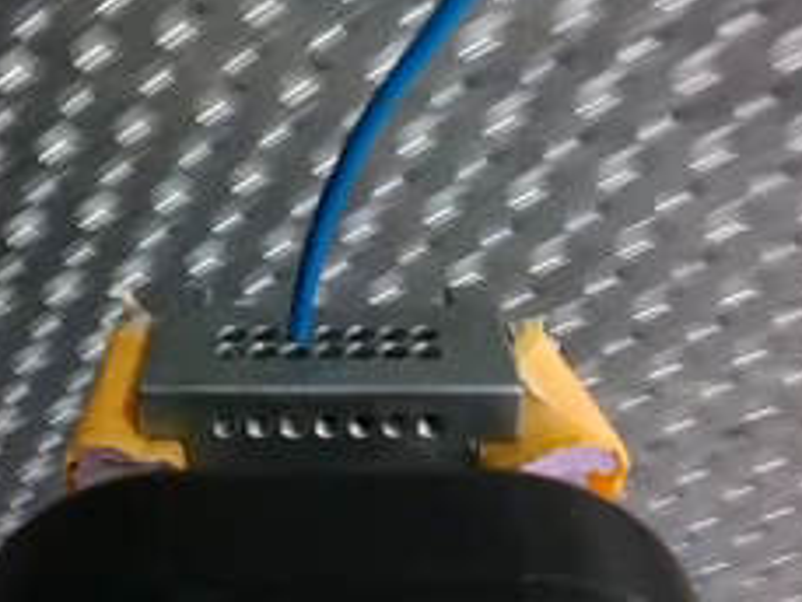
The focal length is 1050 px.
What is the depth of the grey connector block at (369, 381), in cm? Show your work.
True size ~ 4.0 cm
Edges: (141, 381), (516, 381)
Size in the image = 516 - 141 = 375 px
Distance from the camera = focal length * true size / size in the image = 1050 * 4.0 / 375 = 11.2 cm
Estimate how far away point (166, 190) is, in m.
0.249
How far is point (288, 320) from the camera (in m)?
0.121
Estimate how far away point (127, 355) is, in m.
0.124
